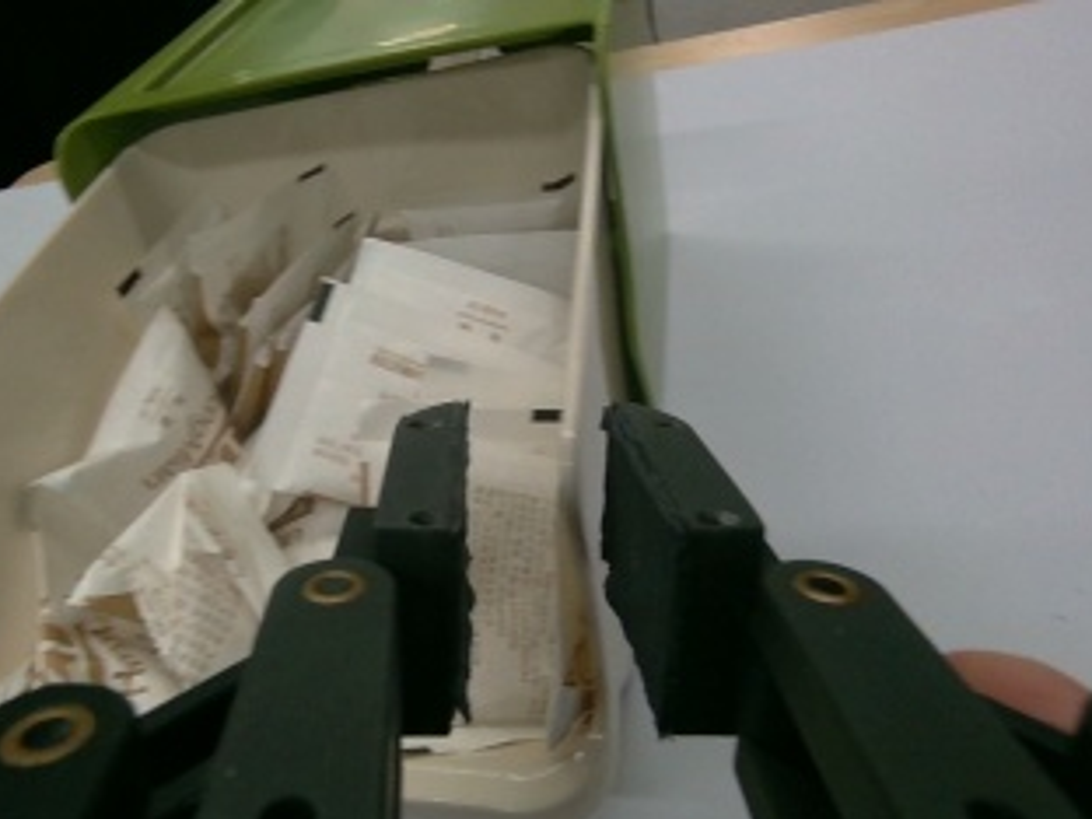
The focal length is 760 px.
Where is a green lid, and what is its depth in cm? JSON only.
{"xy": [257, 43], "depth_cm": 21.7}
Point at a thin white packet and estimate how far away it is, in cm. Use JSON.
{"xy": [159, 428], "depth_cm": 18.9}
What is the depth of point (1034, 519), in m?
0.192
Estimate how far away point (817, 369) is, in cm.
24.6
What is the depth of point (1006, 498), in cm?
19.8
